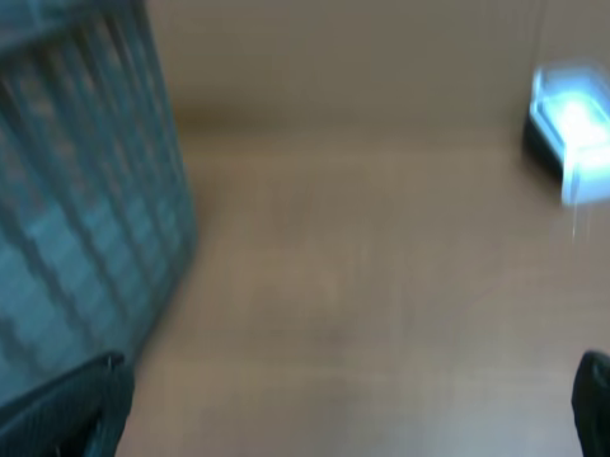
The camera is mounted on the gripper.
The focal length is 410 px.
Along the tool's pointing axis, how far past the tip is the grey plastic basket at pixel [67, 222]? Give it in inches. Tell me briefly. Answer: 5.8 inches more.
Left or right: which way must the jaws travel to line up with the grey plastic basket? Answer in a sentence. Answer: It's left for the grey plastic basket.
